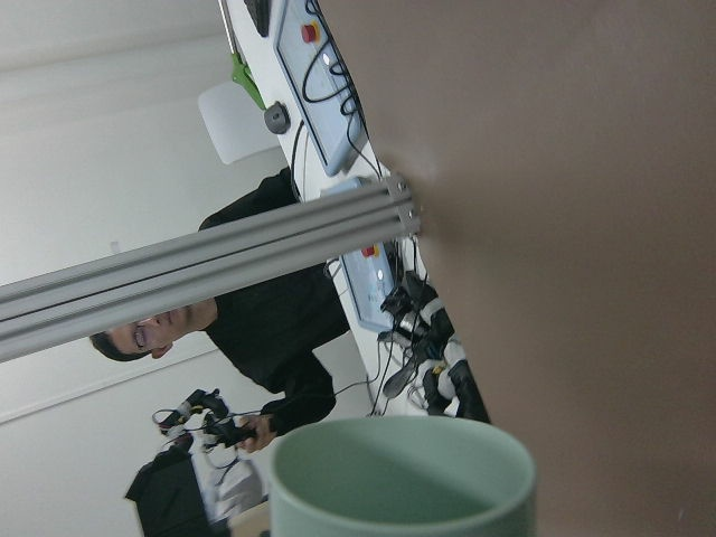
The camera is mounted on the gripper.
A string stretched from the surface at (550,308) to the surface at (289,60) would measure 782 mm.
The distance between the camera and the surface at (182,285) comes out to 515 mm.
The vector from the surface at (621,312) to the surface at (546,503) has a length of 255 mm.
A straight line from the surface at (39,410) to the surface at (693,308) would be 2492 mm long.
